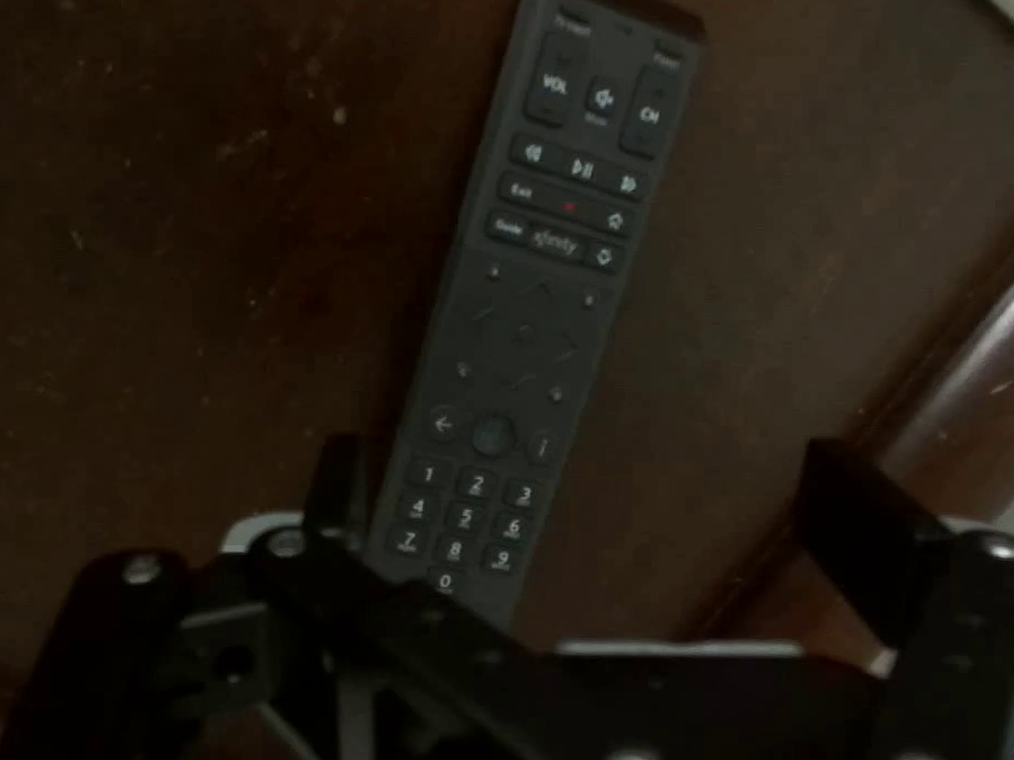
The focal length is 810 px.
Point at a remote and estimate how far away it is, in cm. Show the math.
Position in the image: (543, 321)
Endpoints: (443, 271), (612, 319)
Span in the image = sqrt((612 - 443)^2 + (319 - 271)^2) = 176 px
Real span: about 4.4 cm
Distance = focal length * real span / span in the image = 810 * 4.4 / 176 = 20.3 cm
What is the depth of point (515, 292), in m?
0.194
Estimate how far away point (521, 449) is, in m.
0.205
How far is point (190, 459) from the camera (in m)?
0.217
